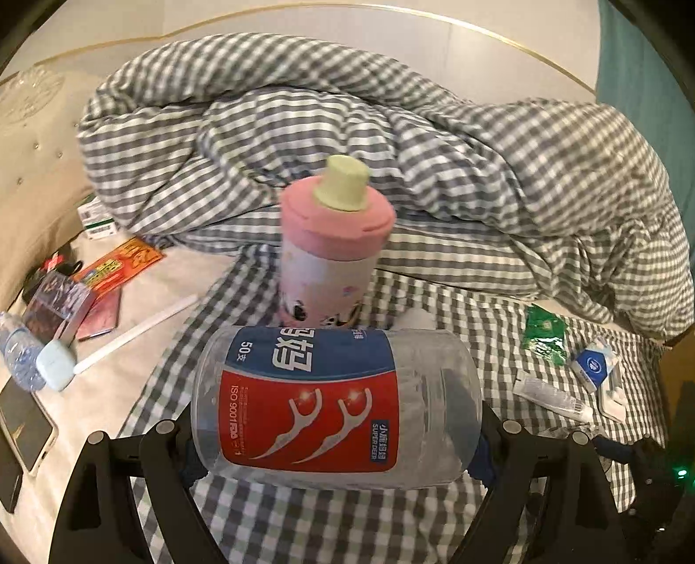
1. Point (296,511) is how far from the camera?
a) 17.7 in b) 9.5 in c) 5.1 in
c
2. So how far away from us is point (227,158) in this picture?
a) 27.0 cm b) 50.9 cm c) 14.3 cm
a
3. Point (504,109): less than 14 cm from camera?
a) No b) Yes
a
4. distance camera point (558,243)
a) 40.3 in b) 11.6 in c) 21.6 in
b
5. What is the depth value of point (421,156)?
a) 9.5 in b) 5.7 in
a
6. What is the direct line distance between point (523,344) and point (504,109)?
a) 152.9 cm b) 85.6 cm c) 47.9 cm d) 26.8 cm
d
